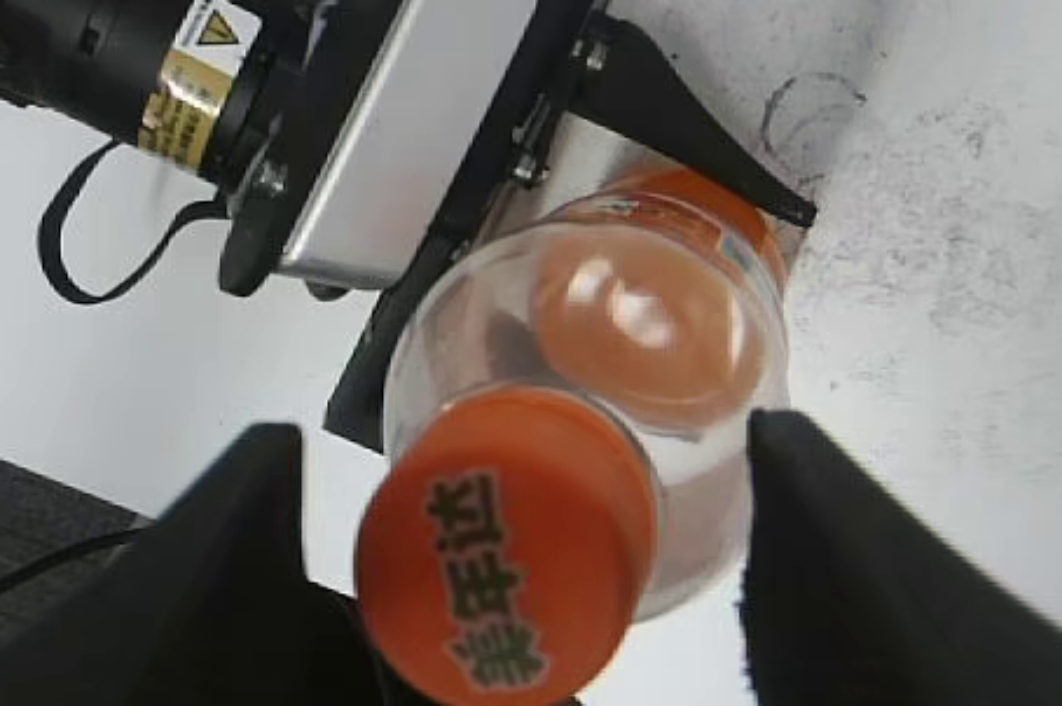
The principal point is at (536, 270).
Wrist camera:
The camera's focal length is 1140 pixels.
What is the position of the bottle expressed in the camera frame? Axes: x right, y down, z forward. Answer in millimetres. (6, 13, 146)
